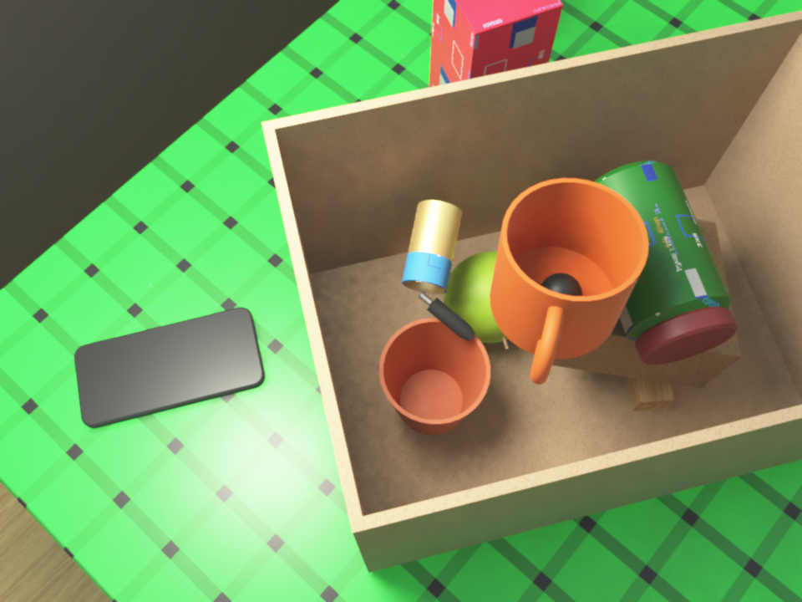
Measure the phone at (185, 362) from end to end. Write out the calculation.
Actual span ~ 14.9 cm
Edges: (78, 389), (258, 344)
Span in pixels = sqrt((258 - 78)**2 + (389 - 344)**2) = 186 px
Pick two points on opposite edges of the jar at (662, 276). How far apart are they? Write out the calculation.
Actual span ~ 13.9 cm
Edges: (618, 167), (694, 356)
Span in pixels = sqrt((694 - 618)**2 + (356 - 167)**2) = 204 px
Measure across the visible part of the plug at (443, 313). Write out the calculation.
Actual span ~ 4.9 cm
Edges: (420, 294), (472, 337)
Span in pixels = sqrt((472 - 420)**2 + (337 - 294)**2) = 67 px
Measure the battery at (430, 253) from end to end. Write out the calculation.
Actual span ~ 6.5 cm
Edges: (423, 291), (441, 202)
Span in pixels = sqrt((441 - 423)**2 + (291 - 202)**2) = 91 px
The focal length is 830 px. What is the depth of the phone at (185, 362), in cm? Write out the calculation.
Depth = focal length * actual span / span in pixels = 830 * 14.9 / 186 = 66.5 cm
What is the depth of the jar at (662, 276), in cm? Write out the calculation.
Depth = focal length * actual span / span in pixels = 830 * 13.9 / 204 = 56.6 cm
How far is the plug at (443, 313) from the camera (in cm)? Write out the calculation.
Depth = focal length * actual span / span in pixels = 830 * 4.9 / 67 = 60.7 cm
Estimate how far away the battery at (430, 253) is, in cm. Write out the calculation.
Depth = focal length * actual span / span in pixels = 830 * 6.5 / 91 = 59.3 cm
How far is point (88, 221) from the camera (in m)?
0.749
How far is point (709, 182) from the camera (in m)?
0.749
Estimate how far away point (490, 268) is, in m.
0.644
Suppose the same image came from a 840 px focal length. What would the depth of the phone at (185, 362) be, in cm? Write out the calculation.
Depth = focal length * actual span / span in pixels = 840 * 14.9 / 186 = 67.3 cm
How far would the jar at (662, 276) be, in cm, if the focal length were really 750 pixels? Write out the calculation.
Depth = focal length * actual span / span in pixels = 750 * 13.9 / 204 = 51.1 cm
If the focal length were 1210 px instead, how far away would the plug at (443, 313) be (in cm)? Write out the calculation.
Depth = focal length * actual span / span in pixels = 1210 * 4.9 / 67 = 88.5 cm
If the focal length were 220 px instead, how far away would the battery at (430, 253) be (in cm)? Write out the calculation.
Depth = focal length * actual span / span in pixels = 220 * 6.5 / 91 = 15.7 cm
